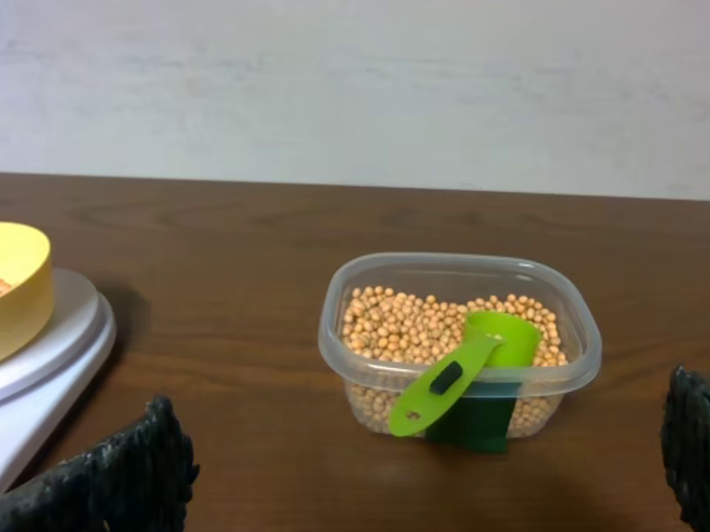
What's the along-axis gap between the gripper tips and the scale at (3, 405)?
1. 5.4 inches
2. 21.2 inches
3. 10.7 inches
1

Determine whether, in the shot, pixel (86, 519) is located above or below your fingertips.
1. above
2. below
2

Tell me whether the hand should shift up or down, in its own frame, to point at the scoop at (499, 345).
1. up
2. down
2

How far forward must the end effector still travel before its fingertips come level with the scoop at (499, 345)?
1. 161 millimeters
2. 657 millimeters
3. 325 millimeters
1

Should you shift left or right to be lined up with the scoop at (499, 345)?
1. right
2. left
1

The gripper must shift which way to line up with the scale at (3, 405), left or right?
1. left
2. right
1

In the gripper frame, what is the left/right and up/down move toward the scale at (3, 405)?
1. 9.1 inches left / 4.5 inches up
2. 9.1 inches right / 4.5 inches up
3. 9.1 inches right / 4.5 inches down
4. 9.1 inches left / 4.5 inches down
4

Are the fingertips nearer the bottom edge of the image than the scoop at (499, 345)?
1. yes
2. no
1

